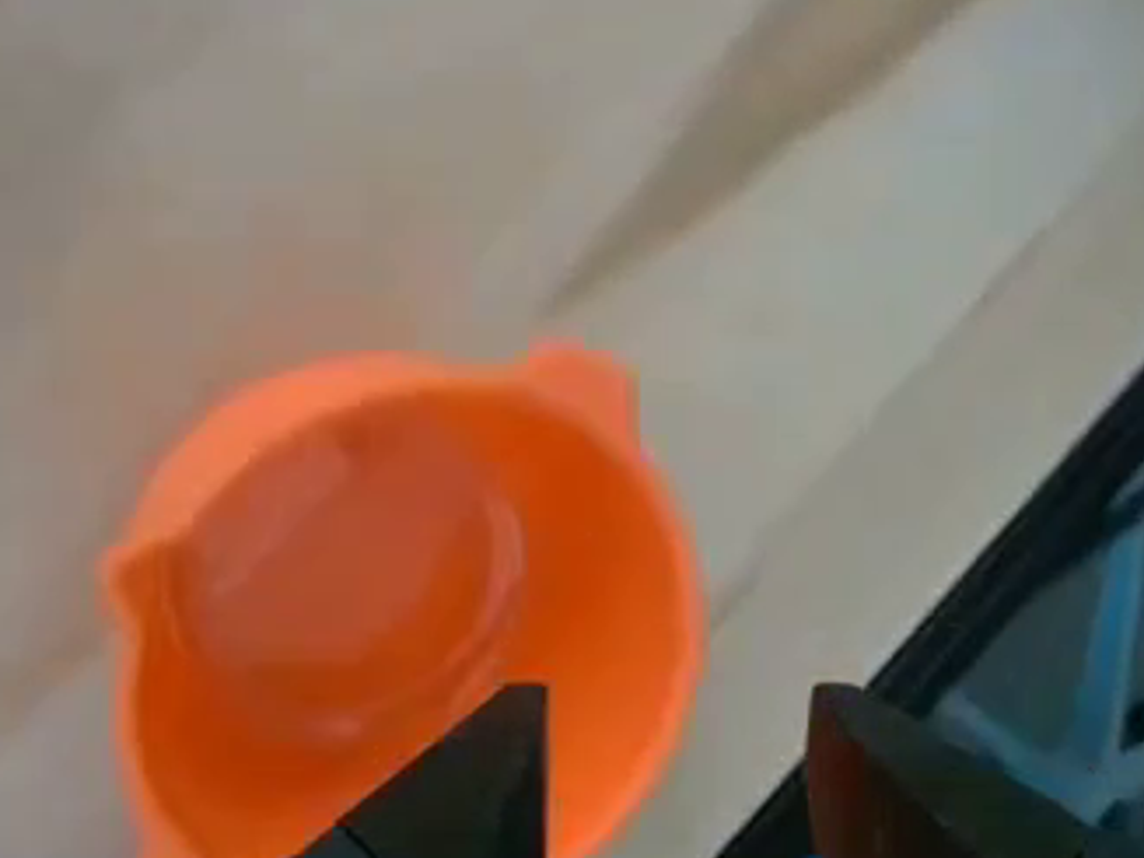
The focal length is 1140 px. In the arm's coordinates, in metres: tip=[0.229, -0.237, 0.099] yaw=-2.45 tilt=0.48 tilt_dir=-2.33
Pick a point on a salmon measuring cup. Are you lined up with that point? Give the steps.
Salmon measuring cup: at (411, 548)
Going straight down, the gripper lands at: (373, 495)
Offset right in the image ≈ 0.007 m
Offset up in the image ≈ -0.011 m
Image right, in the arm's axes = (cos(yaw), sin(yaw)) = (cos(-2.45), sin(-2.45)) = (-0.770, -0.638)
Image up, in the arm's axes = (-sin(yaw), cos(yaw)) = (0.638, -0.770)
Move = offset right * image right + offset up * image up = 0.007 * (-0.770, -0.638) + (-0.011) * (0.638, -0.770) = (-0.012, 0.004) m
Target = tip + move = (0.229, -0.237) + (-0.012, 0.004) = (0.217, -0.233) m
Distance to move = sqrt((-0.012)^2 + 0.004^2) = 0.013 m
Lined up (within 0.02 m)? 0.013 < 0.02, so yes
